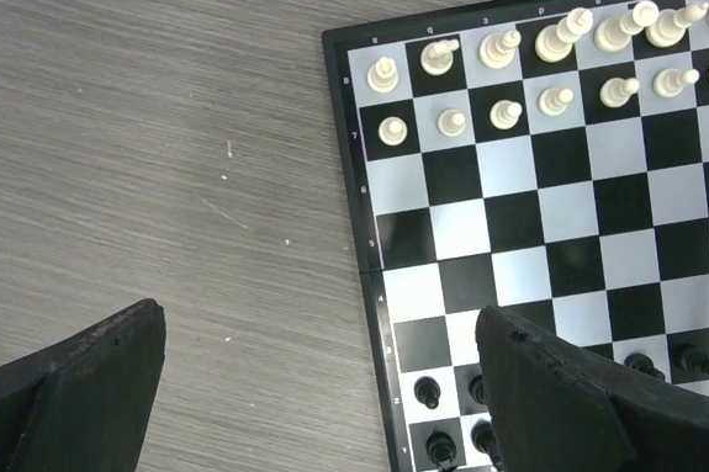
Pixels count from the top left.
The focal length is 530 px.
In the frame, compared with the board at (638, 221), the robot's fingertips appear lower.
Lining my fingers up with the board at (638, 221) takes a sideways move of 18.2 centimetres to the right.
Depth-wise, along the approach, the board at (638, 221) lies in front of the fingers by 12.7 centimetres.
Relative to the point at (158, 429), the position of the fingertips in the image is higher.
